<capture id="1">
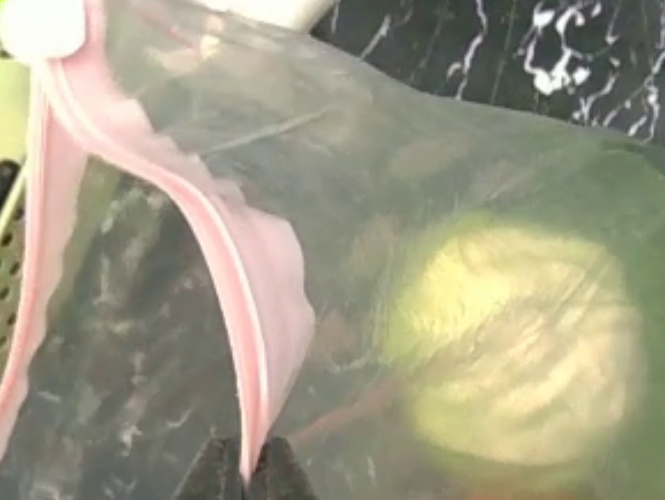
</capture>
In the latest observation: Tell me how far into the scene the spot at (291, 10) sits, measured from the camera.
35.9 cm.

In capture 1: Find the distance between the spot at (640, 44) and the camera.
46.2 cm.

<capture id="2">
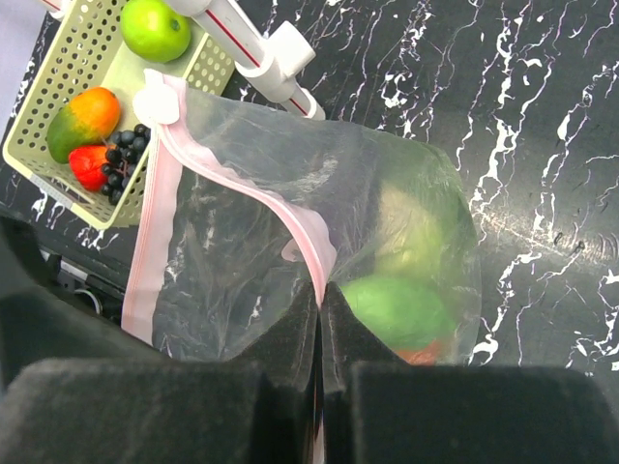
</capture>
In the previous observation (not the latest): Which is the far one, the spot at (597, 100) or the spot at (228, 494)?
The spot at (597, 100).

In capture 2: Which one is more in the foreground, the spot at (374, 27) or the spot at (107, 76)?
The spot at (374, 27).

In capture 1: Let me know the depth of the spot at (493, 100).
48.6 cm.

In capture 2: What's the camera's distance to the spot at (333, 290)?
13.2 cm.

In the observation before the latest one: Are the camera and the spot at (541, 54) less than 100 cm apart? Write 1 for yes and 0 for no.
1

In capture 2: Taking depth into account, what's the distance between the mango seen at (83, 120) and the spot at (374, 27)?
38.8 cm.

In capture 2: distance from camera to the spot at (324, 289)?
12.8 cm.

